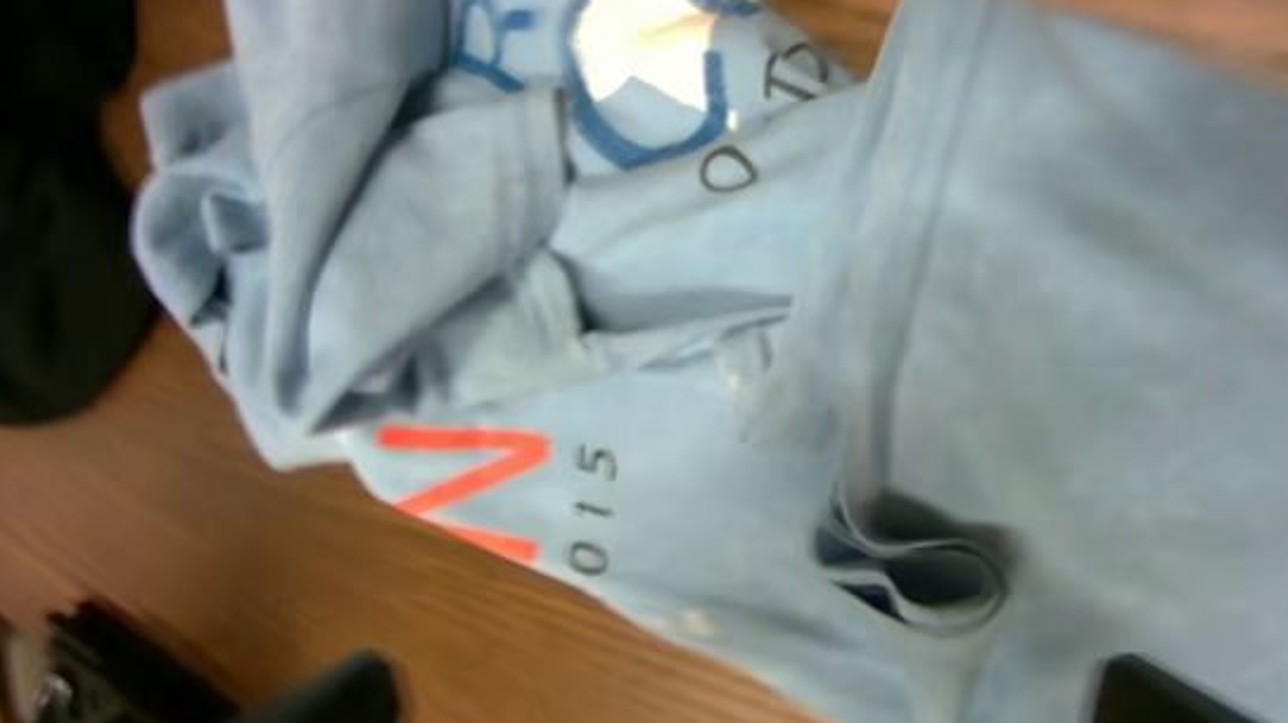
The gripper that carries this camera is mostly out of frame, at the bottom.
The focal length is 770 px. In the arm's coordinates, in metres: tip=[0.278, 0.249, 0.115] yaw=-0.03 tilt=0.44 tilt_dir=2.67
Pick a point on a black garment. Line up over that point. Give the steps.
Black garment: at (74, 309)
Spot straight below the gripper: (923, 446)
Gap right in the picture ≈ -0.380 m
Gap up in the picture ≈ 0.016 m
Picture right, in the arm's axes = (cos(yaw), sin(yaw)) = (cos(-0.03), sin(-0.03)) = (1.000, -0.030)
Picture up, in the arm's axes = (-sin(yaw), cos(yaw)) = (0.030, 1.000)
Move = gap right × picture right + gap up × picture up = -0.380 × (1.000, -0.030) + 0.016 × (0.030, 1.000) = (-0.380, 0.027) m
New position = tip + move = (0.278, 0.249) + (-0.380, 0.027) = (-0.102, 0.276) m
Length of the move = √((-0.380)² + 0.027²) = 0.381 m
Lined up before moving (within 0.02 m)? 0.381 ≥ 0.02, so no
